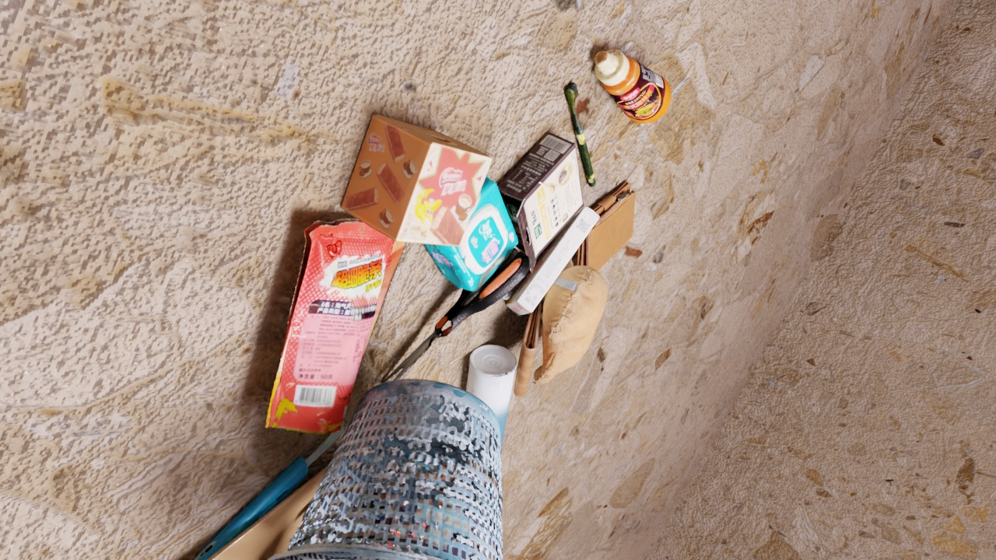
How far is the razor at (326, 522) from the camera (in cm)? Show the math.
Edge pixels: (297, 534), (363, 534)
Actual span across the view ~ 7.9 cm
Apparent span = 363 - 297 = 66 px
Focal length ~ 710 px
Depth = focal length * actual span / apparent span = 710 * 7.9 / 66 = 85.0 cm
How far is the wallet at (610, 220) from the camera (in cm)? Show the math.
Edge pixels: (626, 181), (595, 269)
Actual span across the view ~ 14.0 cm
Apparent span = sqrt((626 - 595)**2 + (269 - 181)**2) = 93 px
Depth = focal length * actual span / apparent span = 710 * 14.0 / 93 = 106.9 cm
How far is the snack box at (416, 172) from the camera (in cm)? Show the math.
Edge pixels: (354, 163), (476, 206)
Actual span across the view ~ 12.0 cm
Apparent span = sqrt((476 - 354)**2 + (206 - 163)**2) = 129 px
Depth = focal length * actual span / apparent span = 710 * 12.0 / 129 = 66.0 cm
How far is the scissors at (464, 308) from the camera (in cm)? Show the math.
Edge pixels: (382, 379), (529, 261)
Actual span across the view ~ 22.4 cm
Apparent span = sqrt((529 - 382)**2 + (379 - 261)**2) = 189 px
Depth = focal length * actual span / apparent span = 710 * 22.4 / 189 = 84.1 cm
